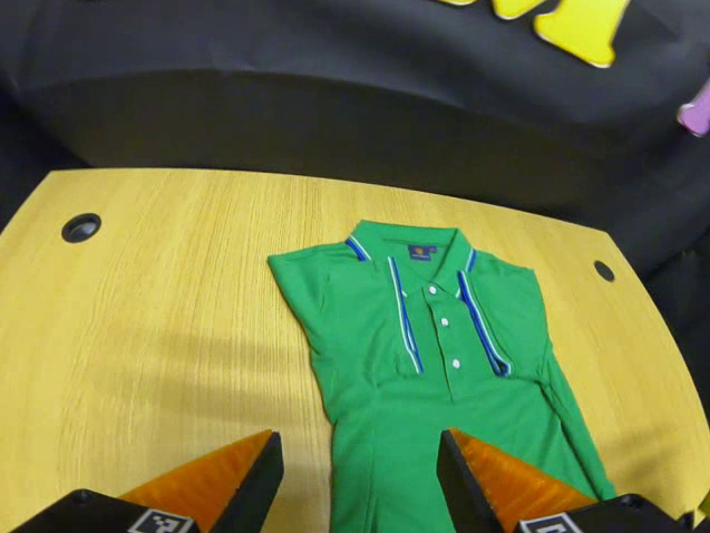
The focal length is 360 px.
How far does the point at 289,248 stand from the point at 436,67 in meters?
0.311

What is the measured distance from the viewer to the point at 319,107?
0.411 m

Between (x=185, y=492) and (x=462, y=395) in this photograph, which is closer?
(x=185, y=492)

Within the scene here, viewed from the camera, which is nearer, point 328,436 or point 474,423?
point 328,436

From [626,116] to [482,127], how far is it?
0.271 meters

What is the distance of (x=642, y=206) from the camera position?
23.49 inches

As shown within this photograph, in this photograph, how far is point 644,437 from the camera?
28.8cm

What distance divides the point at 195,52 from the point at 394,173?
1.125 ft

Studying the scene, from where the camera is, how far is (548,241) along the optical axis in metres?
0.555

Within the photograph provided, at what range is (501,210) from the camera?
58.7 cm

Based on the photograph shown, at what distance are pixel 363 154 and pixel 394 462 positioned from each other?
1.411 feet

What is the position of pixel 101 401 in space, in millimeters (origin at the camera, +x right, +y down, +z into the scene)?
(-209, 117, 216)

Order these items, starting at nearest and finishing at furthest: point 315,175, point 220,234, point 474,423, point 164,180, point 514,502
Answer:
point 514,502 < point 474,423 < point 220,234 < point 164,180 < point 315,175

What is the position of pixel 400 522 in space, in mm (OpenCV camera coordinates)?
(32, 218, 202)

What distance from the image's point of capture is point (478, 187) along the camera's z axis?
55.4 cm

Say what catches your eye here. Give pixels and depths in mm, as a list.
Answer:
- table (129,359): 252 mm

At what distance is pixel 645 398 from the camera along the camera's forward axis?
0.336m

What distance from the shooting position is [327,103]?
406 millimetres
